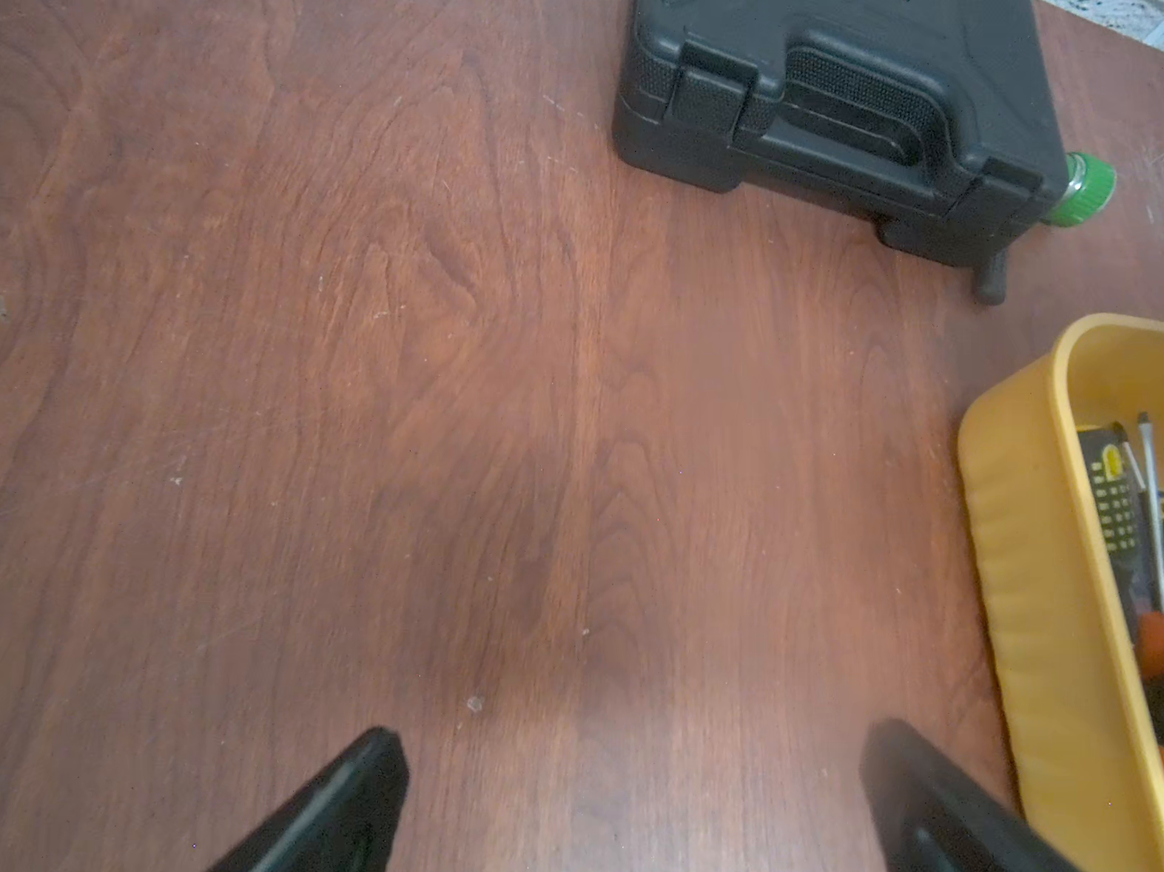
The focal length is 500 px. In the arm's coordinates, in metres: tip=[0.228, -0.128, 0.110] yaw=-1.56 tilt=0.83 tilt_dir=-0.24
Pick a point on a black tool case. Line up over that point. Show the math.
Black tool case: at (880, 106)
Going straight down, the gripper lands at: (573, 686)
Offset right in the picture ≈ 0.138 m
Offset up in the picture ≈ 0.252 m
Picture right, in the arm's axes = (cos(yaw), sin(yaw)) = (cos(-1.56), sin(-1.56)) = (0.011, -1.000)
Picture up, in the arm's axes = (-sin(yaw), cos(yaw)) = (1.000, 0.011)
Move = offset right × picture right + offset up × picture up = 0.138 × (0.011, -1.000) + 0.252 × (1.000, 0.011) = (0.254, -0.135) m
Target = tip + move = (0.228, -0.128) + (0.254, -0.135) = (0.482, -0.263) m
Distance to move = √(0.254² + (-0.135)²) = 0.288 m
Lined up to begin with (within 0.02 m)? 0.288 ≥ 0.02, so no
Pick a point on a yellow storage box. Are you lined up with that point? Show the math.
Yellow storage box: at (1088, 679)
Going straight down, the gripper lands at: (573, 686)
Offset right in the picture ≈ 0.183 m
Offset up in the picture ≈ 0.001 m
Picture right, in the arm's axes = (cos(yaw), sin(yaw)) = (cos(-1.56), sin(-1.56)) = (0.011, -1.000)
Picture up, in the arm's axes = (-sin(yaw), cos(yaw)) = (1.000, 0.011)
Move = offset right × picture right + offset up × picture up = 0.183 × (0.011, -1.000) + 0.001 × (1.000, 0.011) = (0.003, -0.183) m
Target = tip + move = (0.228, -0.128) + (0.003, -0.183) = (0.231, -0.311) m
Distance to move = √(0.003² + (-0.183)²) = 0.183 m
Lined up (within 0.02 m)? 0.183 ≥ 0.02, so no
